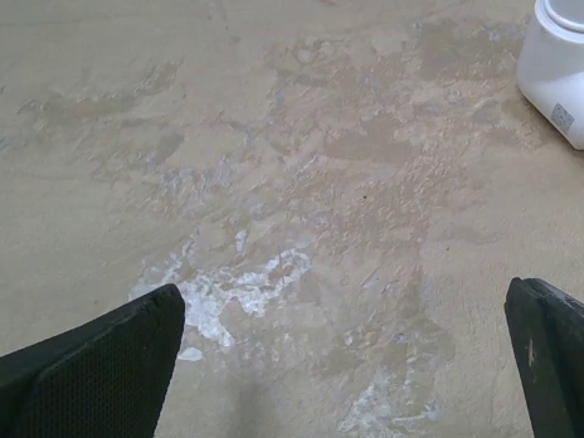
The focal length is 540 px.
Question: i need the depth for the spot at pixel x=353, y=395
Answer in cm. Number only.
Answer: 18.1

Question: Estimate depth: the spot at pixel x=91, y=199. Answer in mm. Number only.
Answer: 237

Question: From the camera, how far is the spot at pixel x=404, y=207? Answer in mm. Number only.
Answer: 211

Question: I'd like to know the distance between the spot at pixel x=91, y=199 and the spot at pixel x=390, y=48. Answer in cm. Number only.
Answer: 14.9

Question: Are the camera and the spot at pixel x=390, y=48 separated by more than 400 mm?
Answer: No.

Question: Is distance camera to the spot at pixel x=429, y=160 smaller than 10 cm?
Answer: No.

